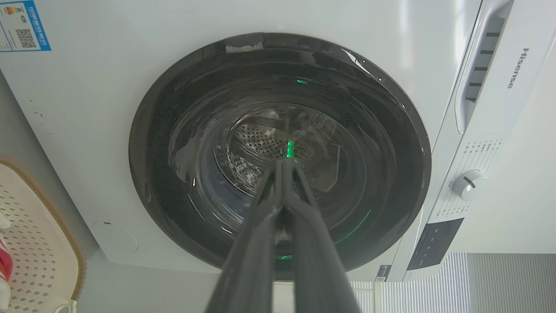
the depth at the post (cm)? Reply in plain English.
This photo doesn't show any post.
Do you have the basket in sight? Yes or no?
yes
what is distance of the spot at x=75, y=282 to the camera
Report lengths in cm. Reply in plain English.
43.0 cm from the camera.
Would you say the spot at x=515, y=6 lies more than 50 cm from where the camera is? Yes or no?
no
